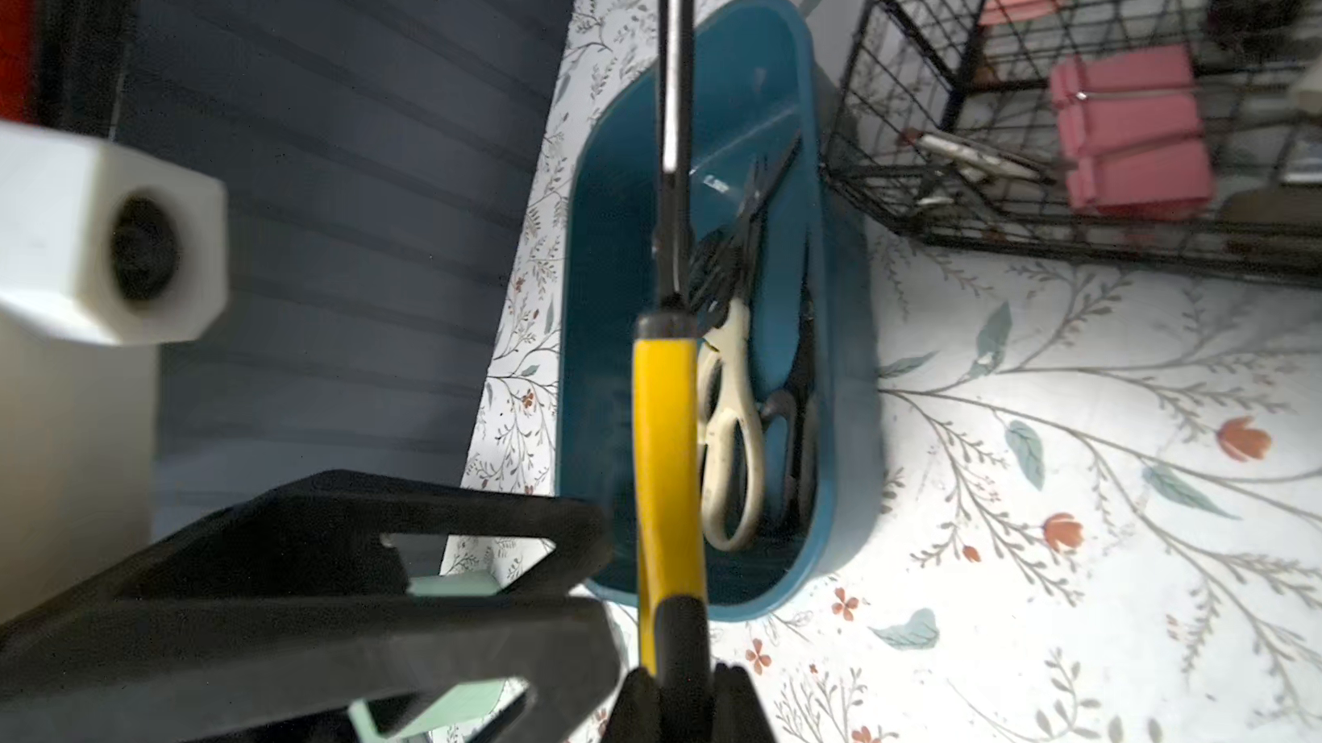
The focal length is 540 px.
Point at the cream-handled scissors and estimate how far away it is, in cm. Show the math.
Pixel: (729, 424)
Edges: (719, 549), (758, 163)
Size in pixels = sqrt((758 - 719)**2 + (549 - 163)**2) = 388 px
Real size ~ 19.4 cm
Distance = focal length * real size / size in pixels = 540 * 19.4 / 388 = 27.0 cm
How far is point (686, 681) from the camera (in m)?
0.086
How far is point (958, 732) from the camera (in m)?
0.195
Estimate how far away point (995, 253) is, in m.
0.209
